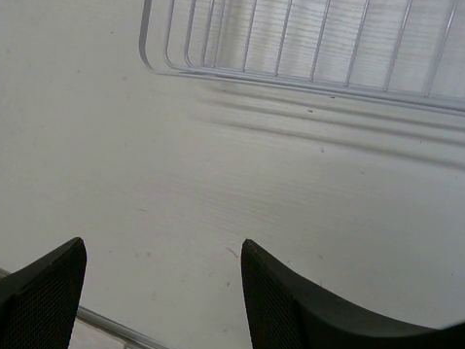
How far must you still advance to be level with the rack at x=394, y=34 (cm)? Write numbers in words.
twenty-three centimetres
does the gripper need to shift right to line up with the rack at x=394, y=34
yes
